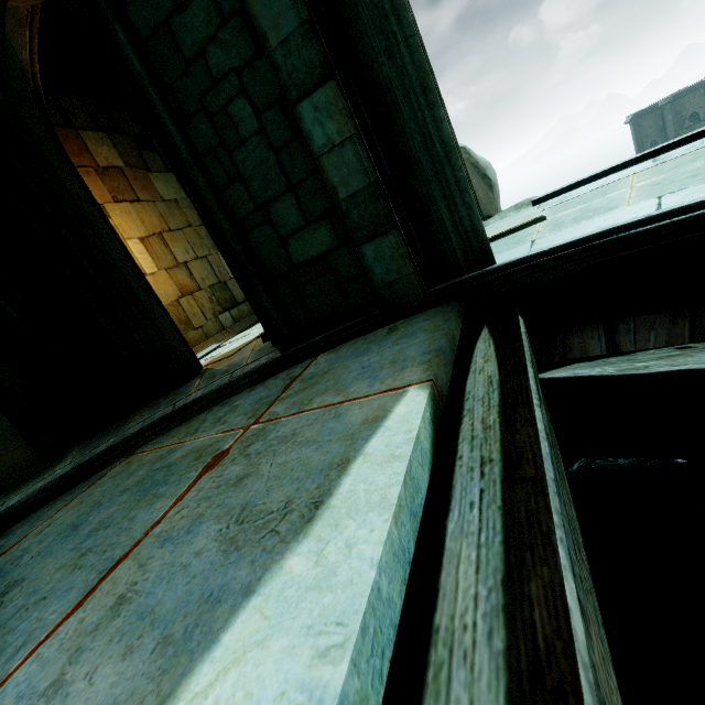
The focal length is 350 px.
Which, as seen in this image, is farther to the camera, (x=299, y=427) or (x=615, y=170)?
(x=615, y=170)

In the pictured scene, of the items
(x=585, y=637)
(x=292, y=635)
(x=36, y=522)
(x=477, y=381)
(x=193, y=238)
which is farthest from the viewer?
(x=193, y=238)

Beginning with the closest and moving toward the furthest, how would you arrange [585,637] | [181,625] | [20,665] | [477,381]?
1. [585,637]
2. [181,625]
3. [20,665]
4. [477,381]

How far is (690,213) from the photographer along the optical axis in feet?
7.06

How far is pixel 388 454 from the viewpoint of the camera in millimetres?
1444

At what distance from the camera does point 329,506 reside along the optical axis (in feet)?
4.32

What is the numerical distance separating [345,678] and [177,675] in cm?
52

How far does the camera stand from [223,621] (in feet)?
3.46

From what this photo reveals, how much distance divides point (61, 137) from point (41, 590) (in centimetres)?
828

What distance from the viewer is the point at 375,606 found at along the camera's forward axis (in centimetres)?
93

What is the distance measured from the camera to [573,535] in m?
1.25

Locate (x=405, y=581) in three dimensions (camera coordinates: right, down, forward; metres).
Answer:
(0.17, 0.71, 1.09)

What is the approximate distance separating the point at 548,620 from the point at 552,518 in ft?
0.98

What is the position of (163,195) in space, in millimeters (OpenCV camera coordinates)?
(-4480, -3723, 8359)

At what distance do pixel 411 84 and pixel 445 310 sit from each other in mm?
1782

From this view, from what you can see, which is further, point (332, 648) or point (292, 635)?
point (292, 635)

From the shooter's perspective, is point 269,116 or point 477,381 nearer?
point 477,381

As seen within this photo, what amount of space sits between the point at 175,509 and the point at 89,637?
63 centimetres

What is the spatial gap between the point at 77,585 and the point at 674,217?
384 centimetres

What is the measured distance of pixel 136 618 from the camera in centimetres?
124

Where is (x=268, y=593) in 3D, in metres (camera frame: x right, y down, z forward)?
(-0.26, 0.73, 1.08)

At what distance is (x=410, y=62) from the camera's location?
271cm

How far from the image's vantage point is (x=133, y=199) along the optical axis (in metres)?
7.65
